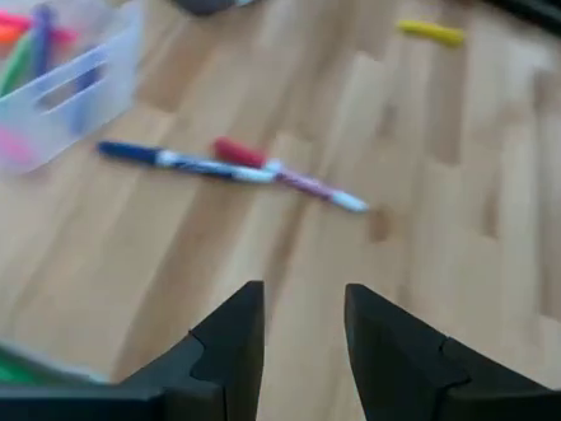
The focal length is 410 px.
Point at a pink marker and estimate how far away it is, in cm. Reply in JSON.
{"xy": [230, 151], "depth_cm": 33.9}
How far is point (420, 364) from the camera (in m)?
0.066
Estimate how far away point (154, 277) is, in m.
0.285
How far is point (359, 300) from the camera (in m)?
0.097
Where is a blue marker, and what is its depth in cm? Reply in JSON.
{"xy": [163, 158], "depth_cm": 31.8}
